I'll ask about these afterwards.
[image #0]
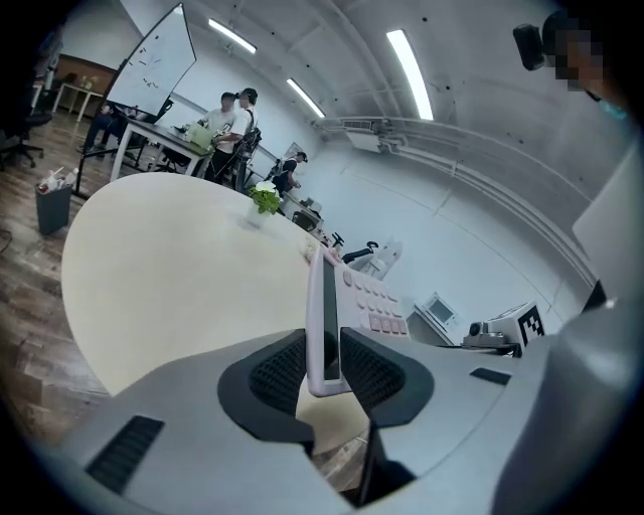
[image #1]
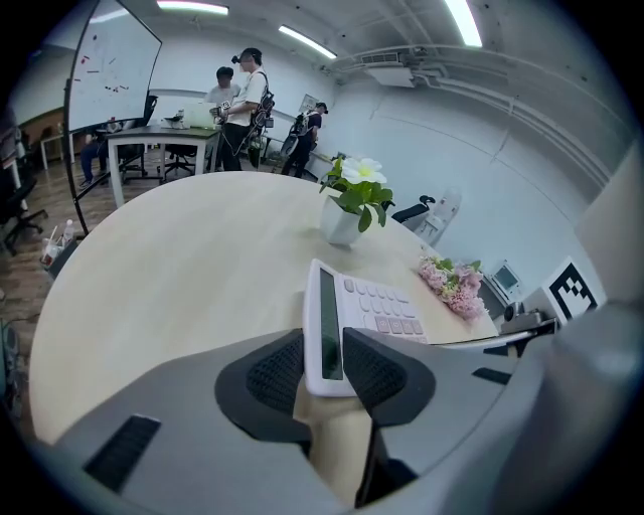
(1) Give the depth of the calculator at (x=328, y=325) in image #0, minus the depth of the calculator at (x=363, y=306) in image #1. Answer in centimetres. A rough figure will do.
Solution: -5 cm
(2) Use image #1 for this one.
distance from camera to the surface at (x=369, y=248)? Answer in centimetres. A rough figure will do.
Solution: About 33 cm
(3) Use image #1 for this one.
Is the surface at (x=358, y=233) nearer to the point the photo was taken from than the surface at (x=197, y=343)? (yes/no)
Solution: No
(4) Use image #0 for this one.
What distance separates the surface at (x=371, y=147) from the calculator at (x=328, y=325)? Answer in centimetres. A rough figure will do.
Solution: About 432 cm
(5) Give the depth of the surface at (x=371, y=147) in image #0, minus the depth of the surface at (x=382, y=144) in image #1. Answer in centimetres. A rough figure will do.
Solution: 53 cm
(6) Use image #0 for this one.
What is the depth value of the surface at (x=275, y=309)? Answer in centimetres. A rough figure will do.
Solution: About 25 cm
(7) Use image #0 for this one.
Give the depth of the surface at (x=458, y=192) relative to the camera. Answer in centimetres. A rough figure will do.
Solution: About 213 cm
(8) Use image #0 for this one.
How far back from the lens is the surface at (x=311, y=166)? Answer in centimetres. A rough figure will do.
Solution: About 500 cm
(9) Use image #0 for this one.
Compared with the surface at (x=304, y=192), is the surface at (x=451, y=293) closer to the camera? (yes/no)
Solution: Yes
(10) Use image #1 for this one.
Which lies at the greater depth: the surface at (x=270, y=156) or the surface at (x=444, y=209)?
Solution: The surface at (x=270, y=156)
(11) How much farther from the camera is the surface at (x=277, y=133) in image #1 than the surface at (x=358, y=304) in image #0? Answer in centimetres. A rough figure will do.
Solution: 348 cm
